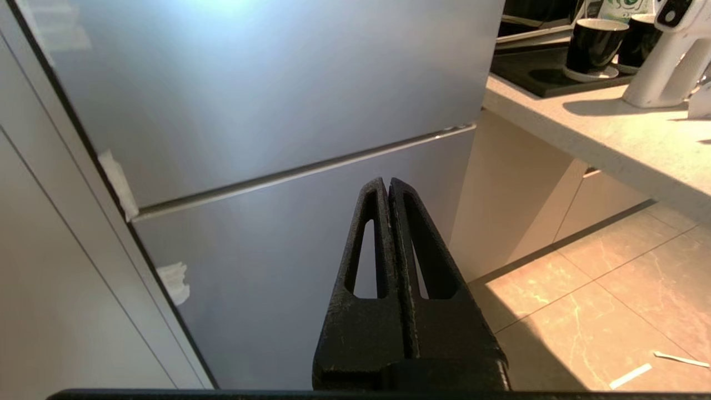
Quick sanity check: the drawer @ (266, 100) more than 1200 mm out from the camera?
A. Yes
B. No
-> B
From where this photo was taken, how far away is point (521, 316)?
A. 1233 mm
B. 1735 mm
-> A
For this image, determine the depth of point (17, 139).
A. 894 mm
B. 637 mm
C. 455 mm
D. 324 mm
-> C
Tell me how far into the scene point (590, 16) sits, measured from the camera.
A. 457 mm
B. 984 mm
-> B
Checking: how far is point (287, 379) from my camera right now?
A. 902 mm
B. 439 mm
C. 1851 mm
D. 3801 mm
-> A
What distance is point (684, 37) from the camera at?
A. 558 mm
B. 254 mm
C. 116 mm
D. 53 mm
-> A
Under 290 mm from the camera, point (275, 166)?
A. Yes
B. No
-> B
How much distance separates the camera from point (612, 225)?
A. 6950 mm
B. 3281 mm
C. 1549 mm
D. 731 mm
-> C
